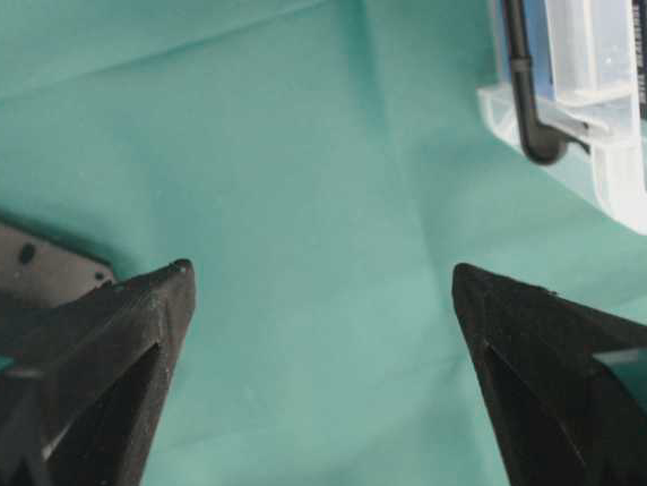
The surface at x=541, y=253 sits 45.9 cm from the camera.
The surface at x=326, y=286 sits 44.4 cm from the camera.
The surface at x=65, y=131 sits 39.1 cm from the camera.
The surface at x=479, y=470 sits 51.1 cm from the camera.
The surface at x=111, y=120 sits 39.3 cm from the camera.
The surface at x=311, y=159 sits 41.6 cm from the camera.
